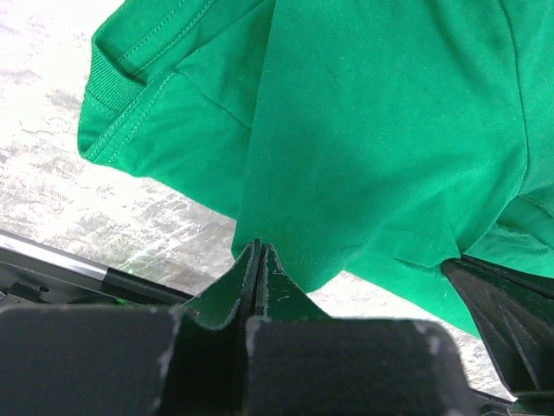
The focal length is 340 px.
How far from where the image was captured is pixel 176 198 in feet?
0.70

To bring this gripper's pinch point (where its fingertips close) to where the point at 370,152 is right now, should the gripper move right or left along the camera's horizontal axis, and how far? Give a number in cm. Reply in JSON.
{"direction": "right", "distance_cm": 5.9}

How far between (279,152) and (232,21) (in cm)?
6.5

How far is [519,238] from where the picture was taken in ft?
0.82

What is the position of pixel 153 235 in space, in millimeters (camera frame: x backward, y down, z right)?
(-230, 17, -83)

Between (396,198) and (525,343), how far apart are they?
10.0cm

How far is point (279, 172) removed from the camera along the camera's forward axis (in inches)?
7.09

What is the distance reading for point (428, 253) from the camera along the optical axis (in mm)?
219

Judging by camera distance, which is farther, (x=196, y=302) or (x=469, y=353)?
(x=469, y=353)

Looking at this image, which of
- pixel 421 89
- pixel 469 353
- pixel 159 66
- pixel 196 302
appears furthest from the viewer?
pixel 469 353

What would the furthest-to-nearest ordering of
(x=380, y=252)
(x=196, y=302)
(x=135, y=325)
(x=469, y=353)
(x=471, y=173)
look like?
(x=469, y=353) > (x=380, y=252) > (x=471, y=173) > (x=196, y=302) > (x=135, y=325)

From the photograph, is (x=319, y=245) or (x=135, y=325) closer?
(x=135, y=325)

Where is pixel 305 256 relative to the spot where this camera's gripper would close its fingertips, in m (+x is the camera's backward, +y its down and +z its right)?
(-0.041, 0.008, 0.022)

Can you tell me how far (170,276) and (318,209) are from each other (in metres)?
0.13

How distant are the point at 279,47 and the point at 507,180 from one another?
159 millimetres

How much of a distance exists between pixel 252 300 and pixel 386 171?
0.454 ft

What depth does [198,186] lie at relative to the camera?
7.58 inches

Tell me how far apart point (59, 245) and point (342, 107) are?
20.3cm

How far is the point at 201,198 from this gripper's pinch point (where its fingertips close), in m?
0.07

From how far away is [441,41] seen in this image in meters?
0.17

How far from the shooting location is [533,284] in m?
0.17

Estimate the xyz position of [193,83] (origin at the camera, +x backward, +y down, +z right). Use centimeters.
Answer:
(-15.8, -5.9, -3.8)

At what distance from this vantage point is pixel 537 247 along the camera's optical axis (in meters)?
0.26

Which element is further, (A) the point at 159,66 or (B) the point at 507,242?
(B) the point at 507,242

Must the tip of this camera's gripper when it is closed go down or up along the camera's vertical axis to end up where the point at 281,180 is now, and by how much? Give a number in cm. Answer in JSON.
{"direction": "up", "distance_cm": 3.3}

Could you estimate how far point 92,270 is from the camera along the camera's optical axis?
243mm

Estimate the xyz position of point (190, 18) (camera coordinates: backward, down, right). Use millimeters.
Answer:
(-147, -84, -37)
